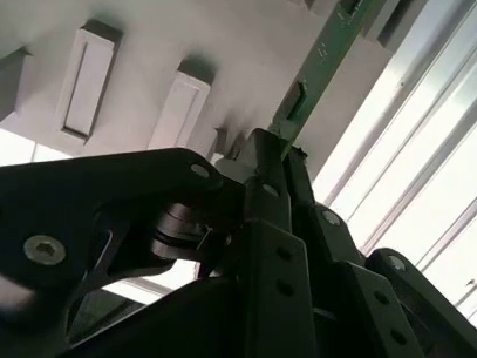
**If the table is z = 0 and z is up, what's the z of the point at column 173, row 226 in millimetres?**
136

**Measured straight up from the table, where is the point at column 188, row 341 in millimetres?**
176

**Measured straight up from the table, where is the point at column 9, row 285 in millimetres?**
176

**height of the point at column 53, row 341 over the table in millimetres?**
177

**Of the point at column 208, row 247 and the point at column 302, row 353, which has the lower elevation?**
point at column 208, row 247

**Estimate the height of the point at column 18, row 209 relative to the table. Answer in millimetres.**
162

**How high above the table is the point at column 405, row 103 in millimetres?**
0

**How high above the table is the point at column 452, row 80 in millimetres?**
0

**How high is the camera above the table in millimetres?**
225

